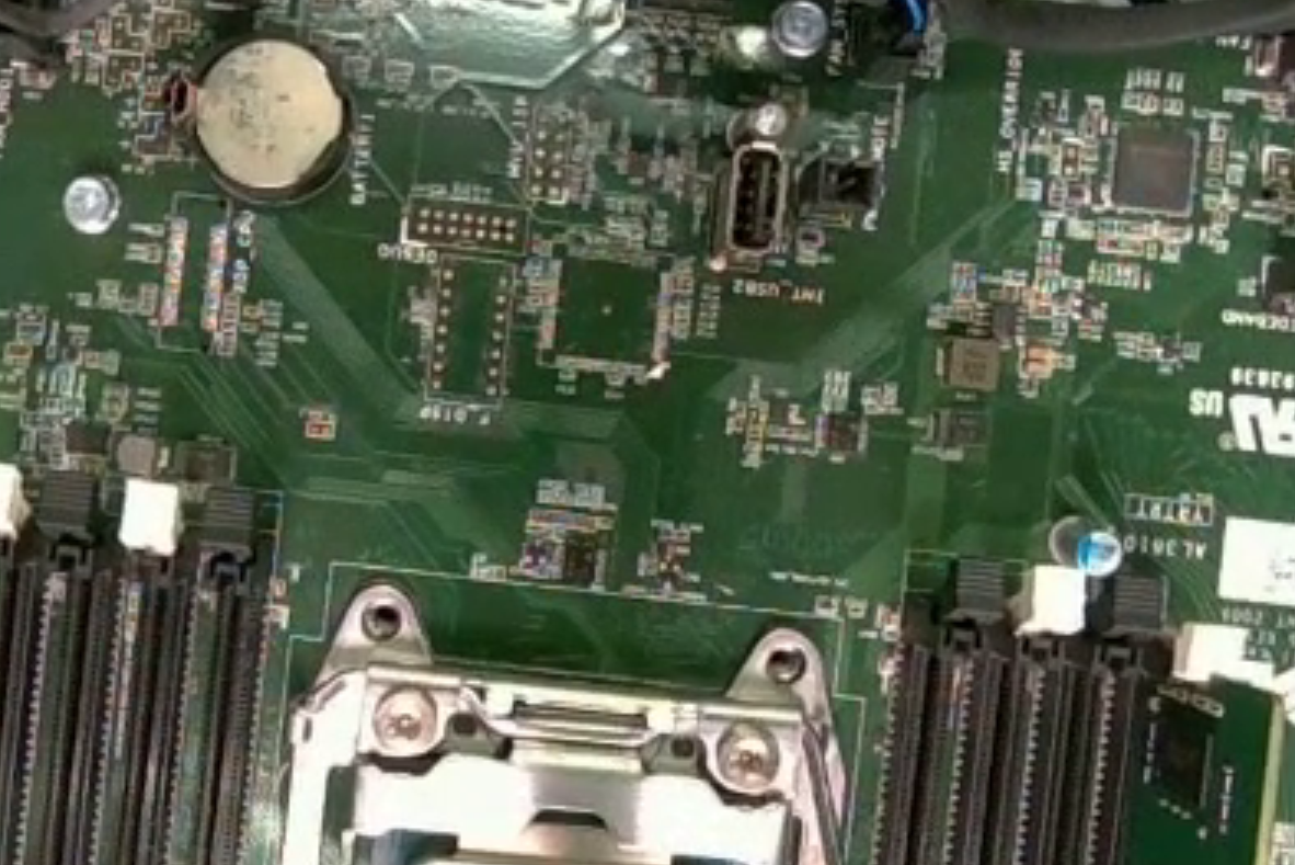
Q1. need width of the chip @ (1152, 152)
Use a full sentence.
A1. The chip @ (1152, 152) measures 0.011 metres across.

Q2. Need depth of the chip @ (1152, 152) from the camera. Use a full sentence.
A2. The estimated depth of the chip @ (1152, 152) from the camera is 0.181 metres.

